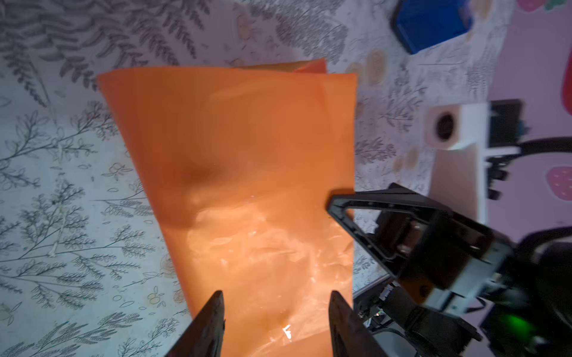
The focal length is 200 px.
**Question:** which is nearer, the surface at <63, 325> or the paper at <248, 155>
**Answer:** paper at <248, 155>

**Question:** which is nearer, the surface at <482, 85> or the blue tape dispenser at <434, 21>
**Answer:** blue tape dispenser at <434, 21>

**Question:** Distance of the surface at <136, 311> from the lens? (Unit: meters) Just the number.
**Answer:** 0.196

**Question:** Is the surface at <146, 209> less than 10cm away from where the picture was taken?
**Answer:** no

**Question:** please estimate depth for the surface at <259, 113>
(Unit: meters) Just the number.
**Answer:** 0.125

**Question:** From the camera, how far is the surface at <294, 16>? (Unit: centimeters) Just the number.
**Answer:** 18.9

